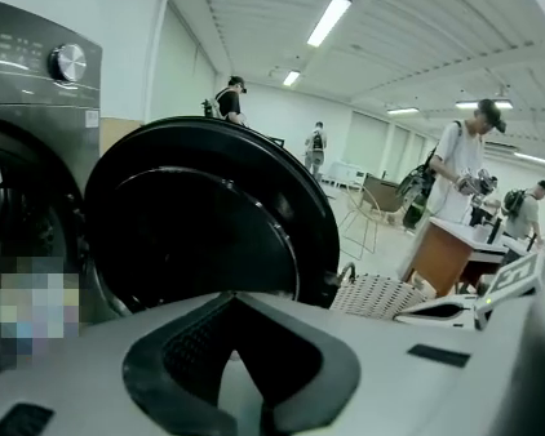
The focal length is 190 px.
Give me the range from the camera to the surface at (337,116). Answer in centimetres.
=> 532 centimeters or so.
Tell me if the surface at (80,53) is nearer to the camera than 7 centimeters. Yes or no?
=> No
Kindly provide the distance between the surface at (110,66) and the surface at (301,93). Answer in centimetres.
=> They're about 533 centimeters apart.
So how far away from us is the surface at (204,44) in this picture? Answer in centimetres.
=> Approximately 255 centimeters.
distance from camera to the surface at (301,93)? Answer in centimetres.
=> It's 501 centimeters away.
